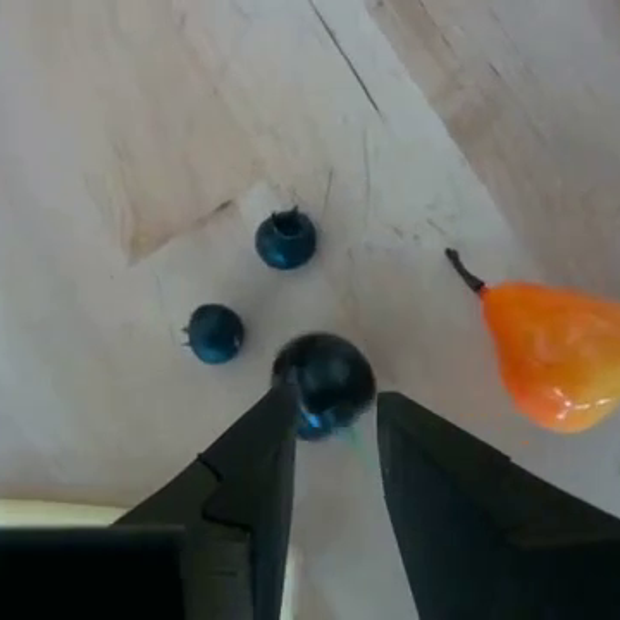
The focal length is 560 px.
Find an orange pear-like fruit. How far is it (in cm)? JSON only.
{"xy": [574, 343], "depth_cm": 11.2}
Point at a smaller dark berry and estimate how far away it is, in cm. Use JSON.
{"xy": [286, 238], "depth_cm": 13.7}
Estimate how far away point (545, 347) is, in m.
0.12
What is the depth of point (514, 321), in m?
0.12
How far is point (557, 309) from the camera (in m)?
0.12
